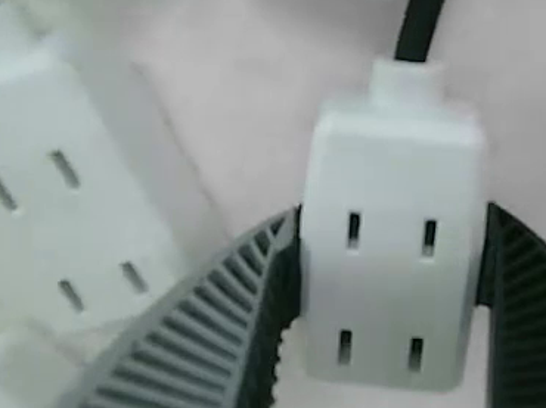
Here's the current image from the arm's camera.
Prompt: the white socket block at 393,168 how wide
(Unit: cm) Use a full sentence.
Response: The width of the white socket block at 393,168 is 2.8 cm.

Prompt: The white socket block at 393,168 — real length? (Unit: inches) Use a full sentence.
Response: Judging from the image, the white socket block at 393,168 is about 2.1 in long.

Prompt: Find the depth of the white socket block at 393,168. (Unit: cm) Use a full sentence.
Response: The white socket block at 393,168 is at a depth of 10.0 cm.

